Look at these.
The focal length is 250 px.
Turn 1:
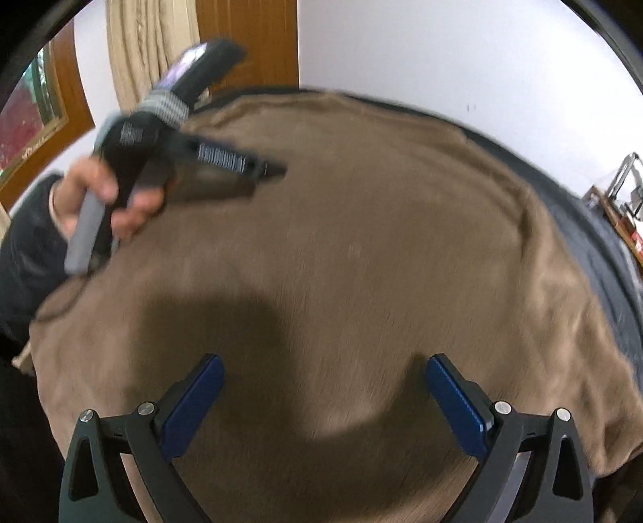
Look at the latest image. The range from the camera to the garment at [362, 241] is 0.164 m.
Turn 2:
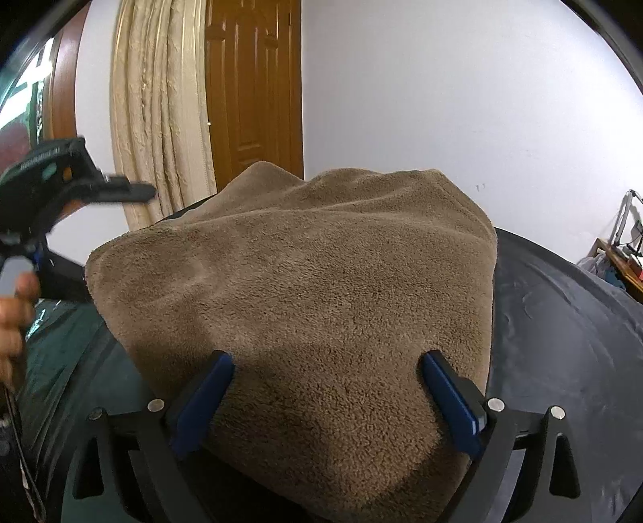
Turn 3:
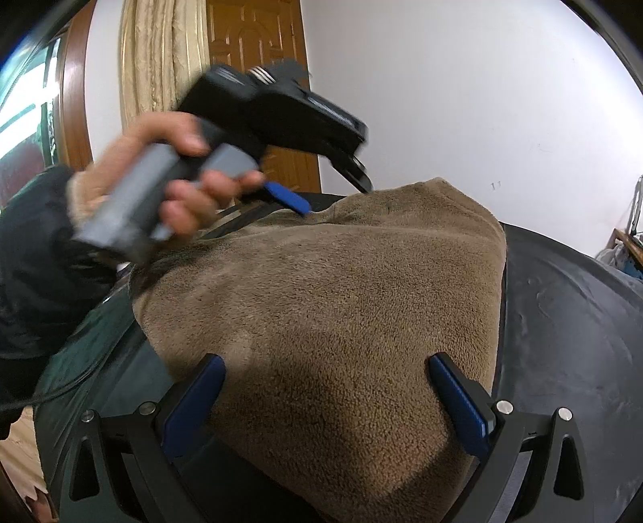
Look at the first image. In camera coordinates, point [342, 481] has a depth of 0.088 m.
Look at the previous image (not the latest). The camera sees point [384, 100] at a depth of 1.227 m.
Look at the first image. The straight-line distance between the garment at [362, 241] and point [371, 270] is 0.024 m.
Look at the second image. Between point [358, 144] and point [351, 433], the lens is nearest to point [351, 433].
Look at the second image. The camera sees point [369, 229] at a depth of 0.156 m.
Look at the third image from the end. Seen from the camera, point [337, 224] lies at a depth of 0.173 m.
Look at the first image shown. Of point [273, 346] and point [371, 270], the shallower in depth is point [273, 346].
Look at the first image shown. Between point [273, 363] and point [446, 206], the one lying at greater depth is point [446, 206].
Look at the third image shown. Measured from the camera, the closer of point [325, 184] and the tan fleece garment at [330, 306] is the tan fleece garment at [330, 306].
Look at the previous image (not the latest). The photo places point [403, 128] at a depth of 1.284 m.
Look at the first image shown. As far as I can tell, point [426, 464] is 0.089 m from the camera.
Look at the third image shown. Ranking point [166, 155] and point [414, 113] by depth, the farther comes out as point [414, 113].
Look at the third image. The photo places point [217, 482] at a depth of 0.109 m.
